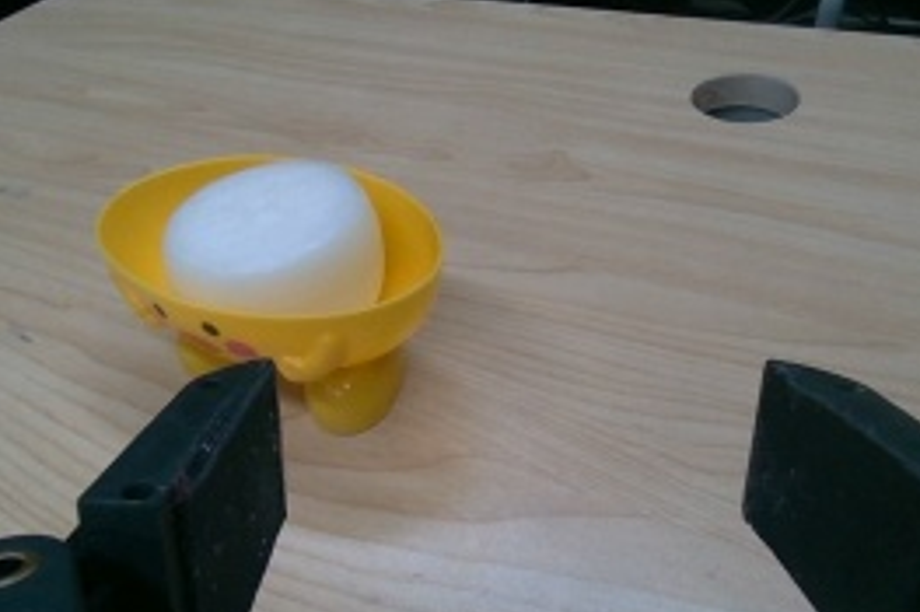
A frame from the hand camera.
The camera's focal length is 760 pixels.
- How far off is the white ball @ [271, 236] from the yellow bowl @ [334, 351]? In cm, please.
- approx 3.9 cm
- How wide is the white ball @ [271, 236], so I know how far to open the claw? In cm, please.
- roughly 6.4 cm
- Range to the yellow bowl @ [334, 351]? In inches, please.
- Looks like 8.4 in.
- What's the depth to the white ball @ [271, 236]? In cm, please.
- 21.8 cm from the camera.
